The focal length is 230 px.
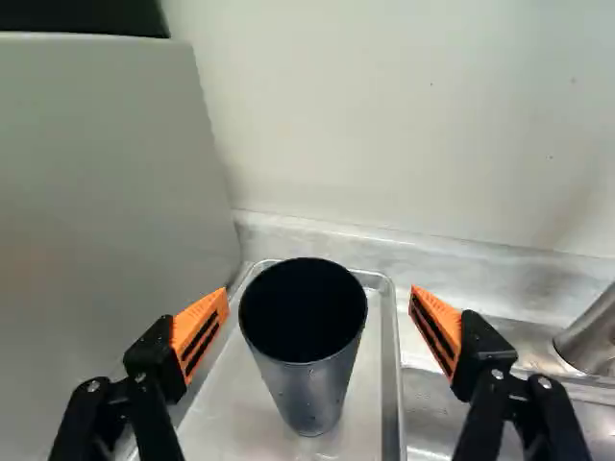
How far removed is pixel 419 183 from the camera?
31.4 centimetres

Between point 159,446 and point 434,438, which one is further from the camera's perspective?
point 434,438

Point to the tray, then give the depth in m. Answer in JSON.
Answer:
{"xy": [390, 370], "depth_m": 0.264}

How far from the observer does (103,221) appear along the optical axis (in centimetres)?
16.9

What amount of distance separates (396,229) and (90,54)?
1.192 ft

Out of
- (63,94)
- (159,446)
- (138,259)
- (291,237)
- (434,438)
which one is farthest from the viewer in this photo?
(291,237)

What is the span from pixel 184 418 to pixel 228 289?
0.16 m

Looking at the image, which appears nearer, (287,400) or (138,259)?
(287,400)

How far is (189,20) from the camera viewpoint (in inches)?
10.54

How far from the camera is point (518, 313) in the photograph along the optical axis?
348mm

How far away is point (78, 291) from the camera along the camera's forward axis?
0.16 metres

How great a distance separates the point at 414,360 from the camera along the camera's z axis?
0.29m

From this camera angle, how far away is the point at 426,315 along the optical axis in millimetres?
152

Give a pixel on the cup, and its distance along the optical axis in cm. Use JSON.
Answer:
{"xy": [309, 388], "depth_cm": 14.2}

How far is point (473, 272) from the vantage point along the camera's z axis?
13.35 inches

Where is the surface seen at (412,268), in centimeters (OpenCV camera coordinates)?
(15.1, 4.5, 35.9)

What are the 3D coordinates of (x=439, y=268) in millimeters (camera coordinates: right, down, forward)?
(187, 44, 349)

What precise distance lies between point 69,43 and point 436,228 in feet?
1.33

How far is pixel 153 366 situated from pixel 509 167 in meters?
0.38
